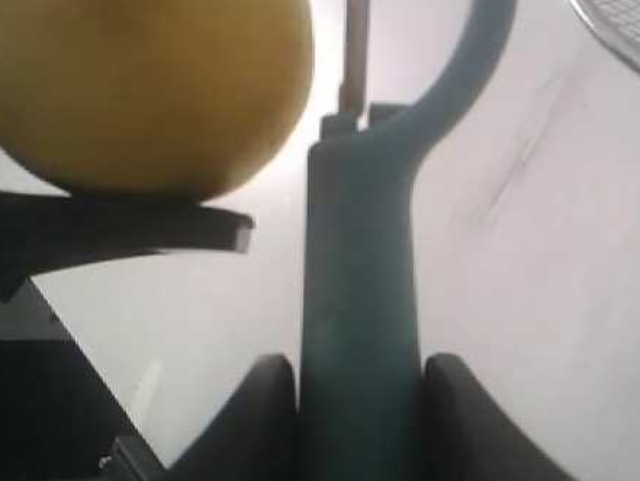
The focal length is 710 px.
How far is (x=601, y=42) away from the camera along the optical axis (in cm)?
21.4

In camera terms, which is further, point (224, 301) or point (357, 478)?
point (224, 301)

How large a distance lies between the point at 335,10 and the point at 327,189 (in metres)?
0.342

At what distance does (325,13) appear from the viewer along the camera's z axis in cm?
43.6

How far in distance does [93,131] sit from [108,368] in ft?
1.621

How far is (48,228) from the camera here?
0.119 metres

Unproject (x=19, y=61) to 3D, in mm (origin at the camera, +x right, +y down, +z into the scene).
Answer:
(-41, -25, 101)

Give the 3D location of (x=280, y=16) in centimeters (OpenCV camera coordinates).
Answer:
(-0.6, -3.5, 11.0)

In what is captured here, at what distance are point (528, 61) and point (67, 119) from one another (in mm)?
255

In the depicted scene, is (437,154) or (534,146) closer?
(534,146)

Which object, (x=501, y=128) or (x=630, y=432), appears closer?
(x=630, y=432)

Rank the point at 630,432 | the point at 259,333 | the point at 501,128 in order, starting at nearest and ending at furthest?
the point at 630,432 < the point at 501,128 < the point at 259,333

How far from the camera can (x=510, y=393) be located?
11.55 inches

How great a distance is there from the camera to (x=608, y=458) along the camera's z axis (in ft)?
0.847

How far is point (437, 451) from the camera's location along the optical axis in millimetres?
99

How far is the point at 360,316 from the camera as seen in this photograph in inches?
4.20

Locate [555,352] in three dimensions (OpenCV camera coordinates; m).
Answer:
(0.093, 0.044, 0.281)

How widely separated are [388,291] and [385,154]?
2.3 cm

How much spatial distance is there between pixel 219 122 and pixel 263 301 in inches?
12.92

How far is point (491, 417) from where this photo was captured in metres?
0.094

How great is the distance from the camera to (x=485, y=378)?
0.996 ft

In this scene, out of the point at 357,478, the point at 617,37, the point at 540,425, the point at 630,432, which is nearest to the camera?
the point at 357,478
